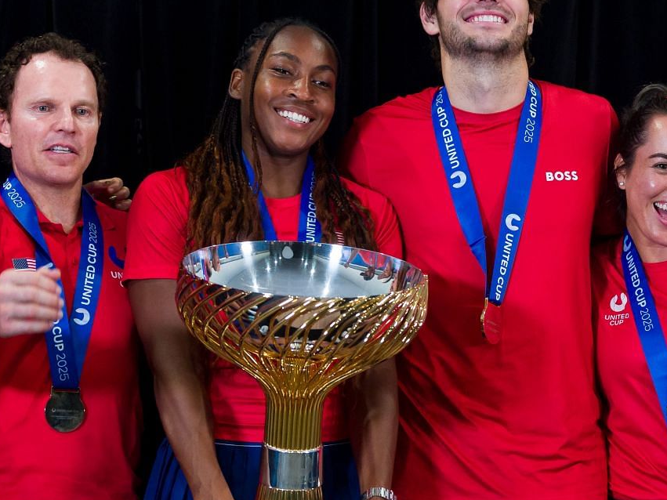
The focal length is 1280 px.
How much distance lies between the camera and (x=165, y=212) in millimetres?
2730

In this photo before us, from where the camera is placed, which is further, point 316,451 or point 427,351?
point 427,351

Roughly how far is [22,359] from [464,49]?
129 cm

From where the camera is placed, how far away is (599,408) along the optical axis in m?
3.10

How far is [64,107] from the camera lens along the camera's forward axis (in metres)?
2.85

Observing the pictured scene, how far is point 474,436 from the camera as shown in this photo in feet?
9.67

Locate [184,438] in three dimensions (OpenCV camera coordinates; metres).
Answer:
(-0.30, 0.38, 2.58)

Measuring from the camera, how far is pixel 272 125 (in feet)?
9.35

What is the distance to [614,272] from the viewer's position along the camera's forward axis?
10.4 ft

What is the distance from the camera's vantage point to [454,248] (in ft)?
9.92

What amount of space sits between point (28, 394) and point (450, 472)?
3.15 ft

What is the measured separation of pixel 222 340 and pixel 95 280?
25.8 inches

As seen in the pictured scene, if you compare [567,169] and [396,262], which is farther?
[567,169]

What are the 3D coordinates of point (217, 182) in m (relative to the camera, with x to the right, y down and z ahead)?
(-0.26, -0.15, 2.82)

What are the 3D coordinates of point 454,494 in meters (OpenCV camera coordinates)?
(0.28, 0.56, 2.94)

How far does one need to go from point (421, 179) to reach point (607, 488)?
0.85 m

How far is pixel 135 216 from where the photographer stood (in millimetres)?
2755

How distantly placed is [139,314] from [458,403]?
2.56ft

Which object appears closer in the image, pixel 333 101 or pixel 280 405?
pixel 280 405

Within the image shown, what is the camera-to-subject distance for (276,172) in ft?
9.57

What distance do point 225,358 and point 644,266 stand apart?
118 cm
